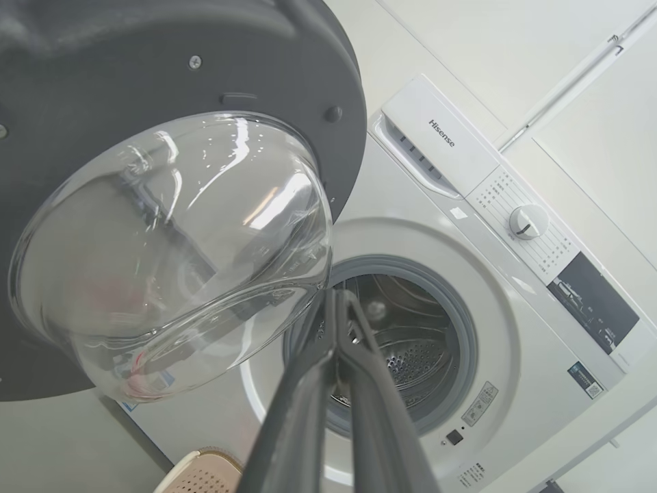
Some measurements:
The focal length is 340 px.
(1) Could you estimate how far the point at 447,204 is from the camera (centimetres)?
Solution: 47
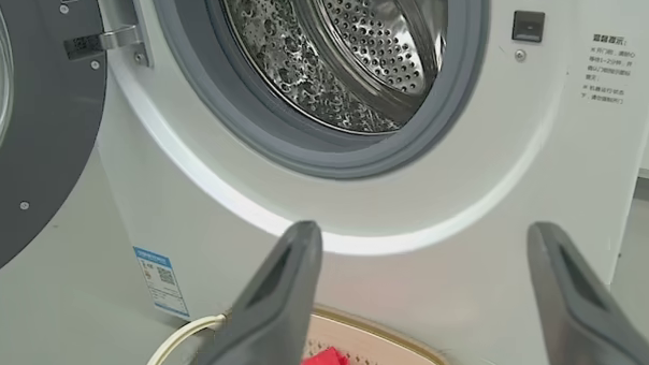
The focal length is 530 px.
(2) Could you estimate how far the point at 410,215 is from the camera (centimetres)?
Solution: 47
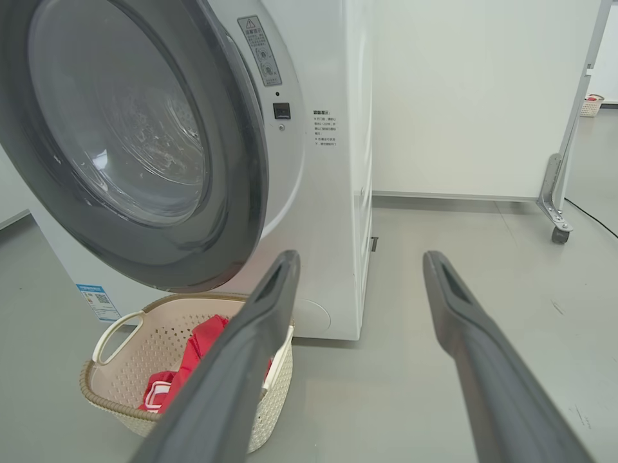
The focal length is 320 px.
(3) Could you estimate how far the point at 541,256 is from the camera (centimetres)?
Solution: 80
